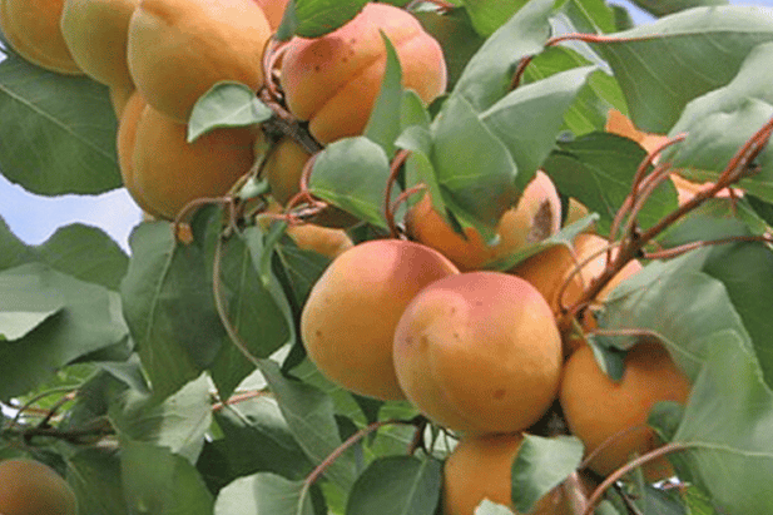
Which is nearer to us in this shot, point (x=525, y=233) or point (x=87, y=331)? -> Point (x=525, y=233) is the nearer one.
What's the distance from my viewpoint to the apricot fruit at (x=479, y=352)? No need to be exact. -> Depth: 0.80 m.
Can you estimate how far point (x=87, y=331) is from the apricot fruit at (x=479, y=352)? No need to be exact. -> Approximately 0.22 m.
